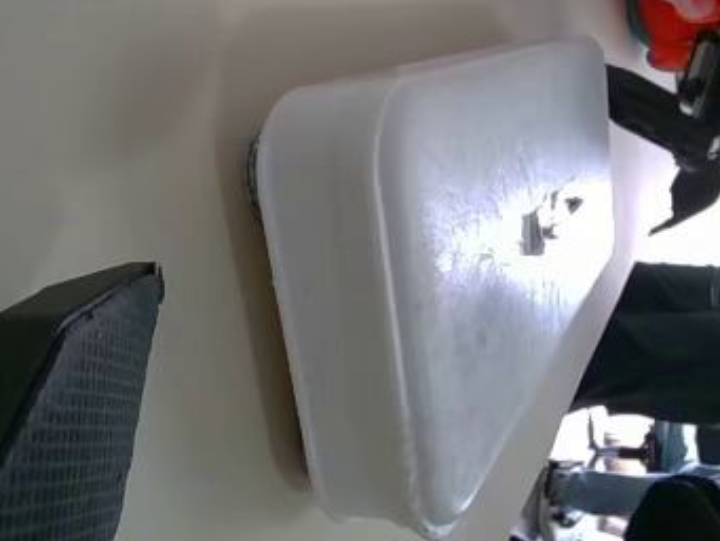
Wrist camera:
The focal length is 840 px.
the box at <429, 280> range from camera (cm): 14.5
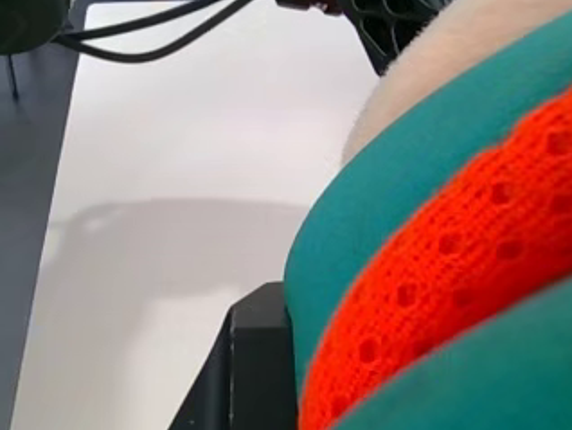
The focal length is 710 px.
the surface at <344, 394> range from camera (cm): 6.2
